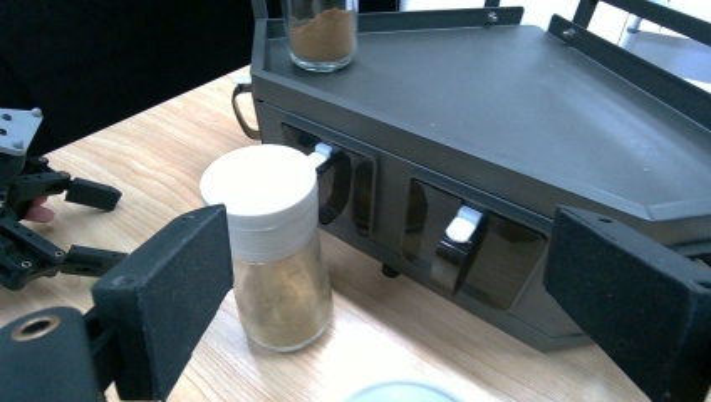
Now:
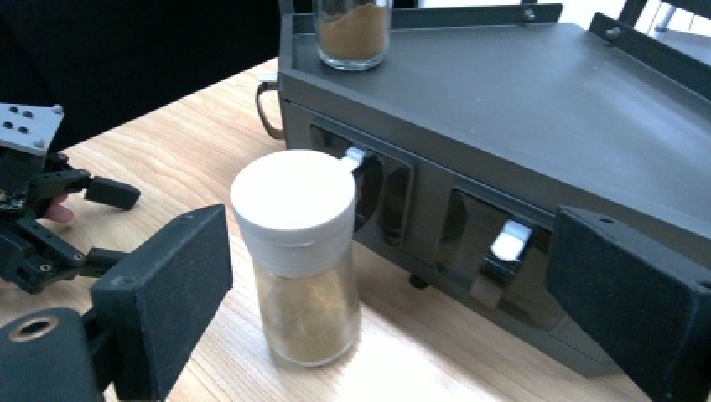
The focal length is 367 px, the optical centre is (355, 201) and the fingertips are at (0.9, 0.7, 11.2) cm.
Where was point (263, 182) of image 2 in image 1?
[231, 174]
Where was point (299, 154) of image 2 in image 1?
[266, 149]
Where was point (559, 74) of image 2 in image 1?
[518, 72]
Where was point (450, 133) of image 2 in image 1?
[409, 127]
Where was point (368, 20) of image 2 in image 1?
[334, 24]
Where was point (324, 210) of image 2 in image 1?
[289, 197]
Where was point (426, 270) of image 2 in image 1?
[395, 258]
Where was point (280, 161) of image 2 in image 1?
[248, 155]
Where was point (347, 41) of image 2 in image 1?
[316, 43]
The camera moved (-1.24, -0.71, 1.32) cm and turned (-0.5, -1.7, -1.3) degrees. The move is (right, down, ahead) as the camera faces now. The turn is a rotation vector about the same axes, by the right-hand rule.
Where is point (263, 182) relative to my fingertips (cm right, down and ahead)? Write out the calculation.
Match in image 1: (231, 174)
Lens distortion: small
Without the rotation = (231, 174) rotated by (0.5, 1.7, 1.3) degrees = (244, 168)
Parallax in x = 244 − 263 = -19 px
Pixels from centre = 244 − 355 = -111 px
Depth = (focal length × move right − pixels from centre × move ahead) / parallax = (367 × (-1.24) − (-111) × 1.32) / (-19) = (-455.08 − (-146.52)) / (-19) = -308.56 / (-19) = 16.2 cm
Right of the camera = (x − centre x) × depth / focal length = (263 − 355) × 16.2 / 367 = -4.1 cm
Down from the camera = (y − centre y) × depth / focal length = (182 − 201) × 16.2 / 367 = -0.8 cm
From the fingertips = (right, down, depth) − fingertips = (-4.1, -0.8, 16.2) − (0.9, 0.7, 11.2) = (-5.0, -1.5, 5.0) cm
If I closed now, would that point be between the fingertips? no
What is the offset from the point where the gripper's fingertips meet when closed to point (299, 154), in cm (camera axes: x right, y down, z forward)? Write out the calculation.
Match in image 1: (266, 149)
Lens distortion: small
Without the rotation = (266, 149) rotated by (0.5, 1.7, 1.3) degrees = (279, 144)
Parallax in x = 279 − 299 = -20 px
Pixels from centre = 279 − 355 = -76 px
Depth = (focal length × move right − pixels from centre × move ahead) / parallax = (367 × (-1.24) − (-76) × 1.32) / (-20) = (-455.08 − (-100.32)) / (-20) = -354.76 / (-20) = 17.7 cm
Right of the camera = (x − centre x) × depth / focal length = (299 − 355) × 17.7 / 367 = -2.7 cm
Down from the camera = (y − centre y) × depth / focal length = (154 − 201) × 17.7 / 367 = -2.3 cm
From the fingertips = (right, down, depth) − fingertips = (-2.7, -2.3, 17.7) − (0.9, 0.7, 11.2) = (-3.6, -3.0, 6.5) cm
If I closed now, would that point be between the fingertips? no
